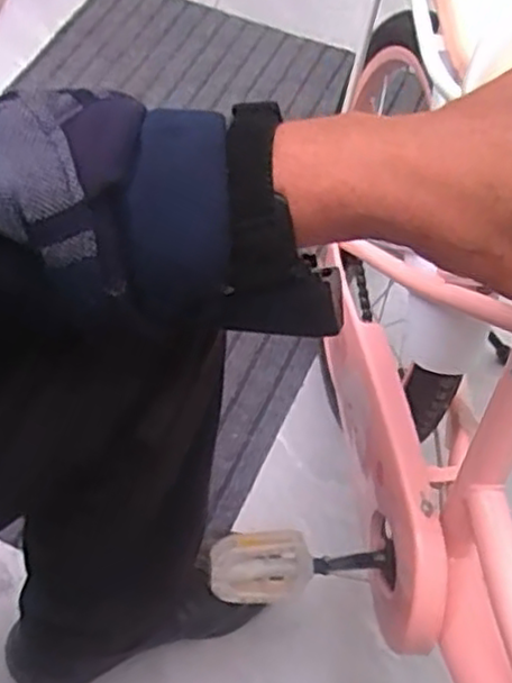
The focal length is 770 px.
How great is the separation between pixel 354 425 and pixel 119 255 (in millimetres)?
375

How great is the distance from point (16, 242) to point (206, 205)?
77 millimetres

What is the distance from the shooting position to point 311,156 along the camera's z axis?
0.320 m

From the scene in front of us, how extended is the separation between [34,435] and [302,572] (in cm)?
32.1

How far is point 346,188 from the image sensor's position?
1.035ft

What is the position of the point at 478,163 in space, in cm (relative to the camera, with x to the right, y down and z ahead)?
(9.1, -7.2, 31.2)

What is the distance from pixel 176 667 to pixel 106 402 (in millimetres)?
461

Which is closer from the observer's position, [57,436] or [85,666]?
[57,436]

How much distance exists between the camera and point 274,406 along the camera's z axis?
92.5cm

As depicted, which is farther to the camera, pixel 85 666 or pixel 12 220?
pixel 85 666

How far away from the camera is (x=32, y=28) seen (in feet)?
4.263

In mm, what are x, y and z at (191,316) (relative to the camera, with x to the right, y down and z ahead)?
(-29, -11, 350)

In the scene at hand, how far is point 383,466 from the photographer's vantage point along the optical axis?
58.1 cm

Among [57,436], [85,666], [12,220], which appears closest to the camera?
[12,220]

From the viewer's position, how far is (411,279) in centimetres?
55.8

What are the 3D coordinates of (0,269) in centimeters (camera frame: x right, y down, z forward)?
(-10.4, -2.9, 32.0)

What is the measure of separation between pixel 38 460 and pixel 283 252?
20.4 cm

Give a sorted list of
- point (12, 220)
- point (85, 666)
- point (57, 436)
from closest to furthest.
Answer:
1. point (12, 220)
2. point (57, 436)
3. point (85, 666)

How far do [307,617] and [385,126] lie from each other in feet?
1.944

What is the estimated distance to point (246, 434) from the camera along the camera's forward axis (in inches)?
35.64

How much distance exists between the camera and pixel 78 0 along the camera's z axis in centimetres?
128.3

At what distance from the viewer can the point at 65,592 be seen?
0.628 m
